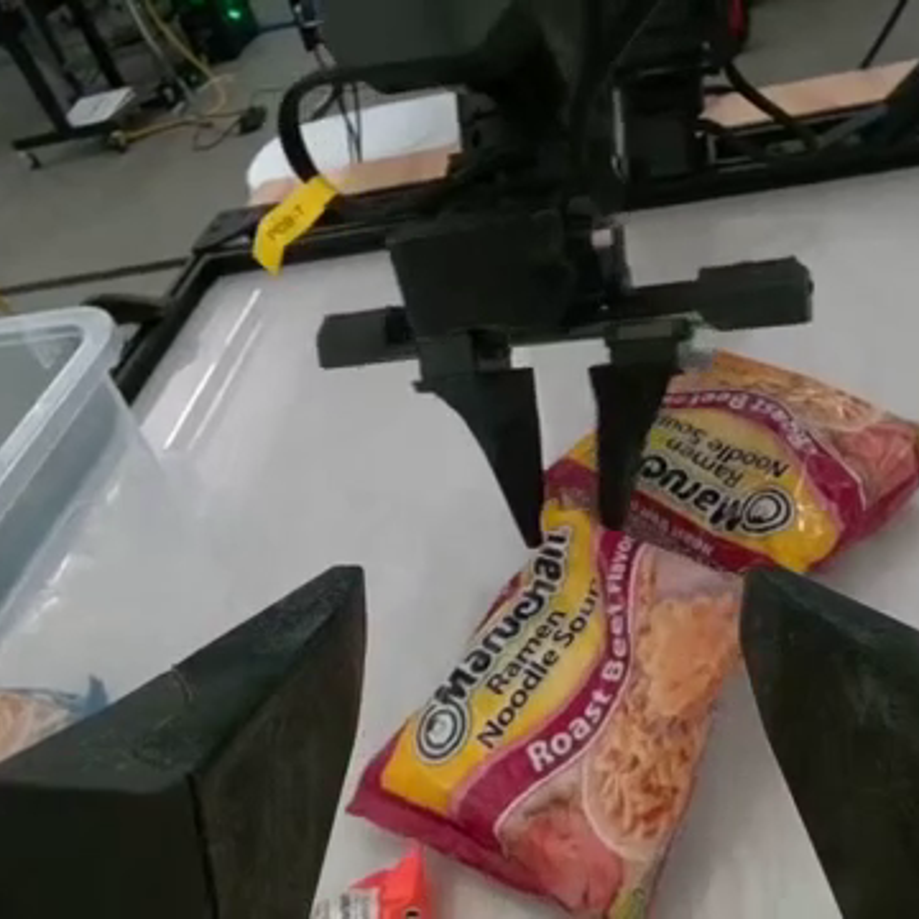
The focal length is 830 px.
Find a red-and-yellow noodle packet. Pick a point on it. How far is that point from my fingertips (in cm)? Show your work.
Where the fingertips would meet: at (570, 613), depth: about 11.0 cm
Red-and-yellow noodle packet: at (534, 774), depth: about 24.5 cm
Forward = object depth - fingertip depth = 24.5 - 11.0 = 13.5 cm
Right of the fingertips: about 0.2 cm
Down from the fingertips: about 7.2 cm
Distance = sqrt(forward^2 + right^2 + down^2) = sqrt(13.5^2 + 0.2^2 + 7.2^2) = 15.3 cm
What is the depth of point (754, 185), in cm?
55.8
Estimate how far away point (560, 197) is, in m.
0.24
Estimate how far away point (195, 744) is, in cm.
6.2
